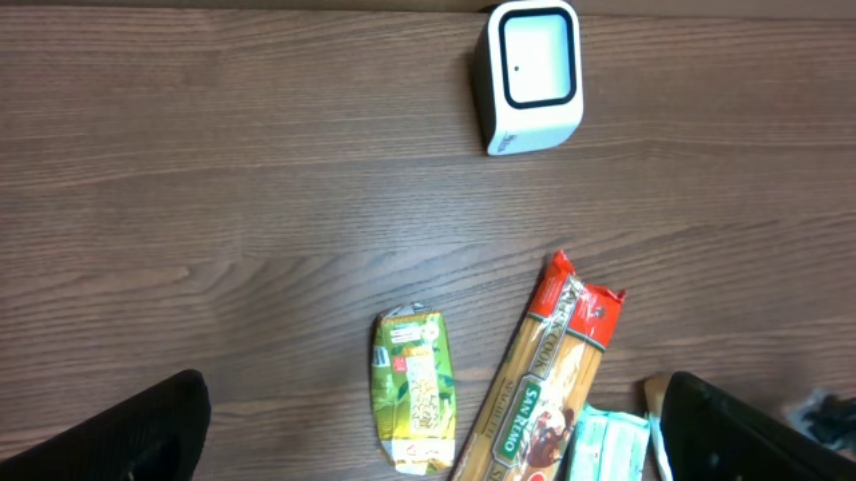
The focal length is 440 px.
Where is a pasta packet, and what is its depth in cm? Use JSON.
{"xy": [415, 408], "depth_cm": 37.0}
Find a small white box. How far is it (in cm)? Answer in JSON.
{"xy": [527, 75], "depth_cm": 39.2}
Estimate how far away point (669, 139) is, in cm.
49.4
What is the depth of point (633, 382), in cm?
44.4
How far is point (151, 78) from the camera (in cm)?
40.8
